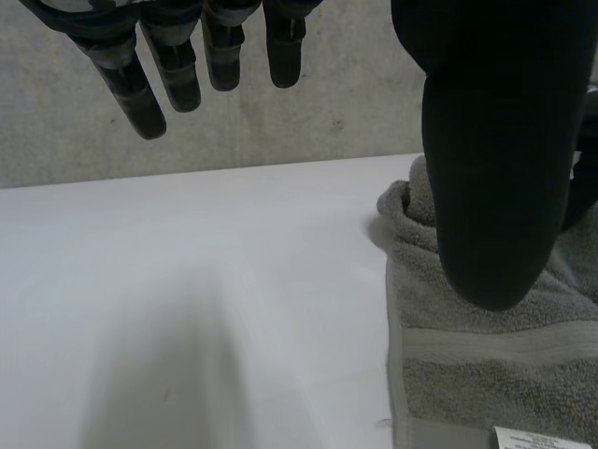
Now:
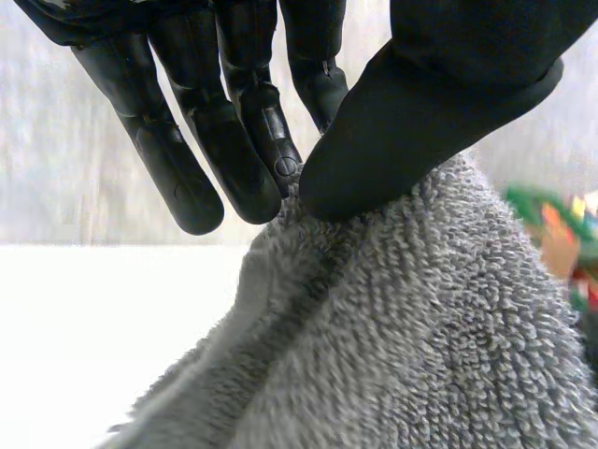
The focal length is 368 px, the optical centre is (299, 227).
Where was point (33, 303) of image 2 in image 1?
[217, 206]
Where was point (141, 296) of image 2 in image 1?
[295, 197]
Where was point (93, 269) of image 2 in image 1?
[250, 181]
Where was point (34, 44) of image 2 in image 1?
out of view
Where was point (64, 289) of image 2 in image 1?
[234, 196]
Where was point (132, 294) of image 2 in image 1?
[287, 196]
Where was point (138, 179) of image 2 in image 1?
[271, 97]
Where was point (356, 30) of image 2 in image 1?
out of view
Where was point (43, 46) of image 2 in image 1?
out of view
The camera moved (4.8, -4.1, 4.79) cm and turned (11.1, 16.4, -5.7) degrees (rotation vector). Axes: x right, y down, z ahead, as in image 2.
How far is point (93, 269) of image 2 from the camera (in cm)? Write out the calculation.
In image 1: (250, 181)
Lens distortion: small
Corrected for the turn = (250, 181) rotated by (-11.1, -16.4, 5.7) degrees = (138, 242)
Shift in x = 138 - 93 = 45 px
Pixels from centre = 138 - 299 = -161 px
Depth = (focal length * move right - pixels from centre * move ahead) / shift = (368 * 4.8 - (-161) * 4.79) / 45 = (1766.4 - (-771.19)) / 45 = 2537.59 / 45 = 56.4 cm
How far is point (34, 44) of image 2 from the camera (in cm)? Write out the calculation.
In image 1: out of view, so can't triangulate
Estimated depth: about 51.1 cm
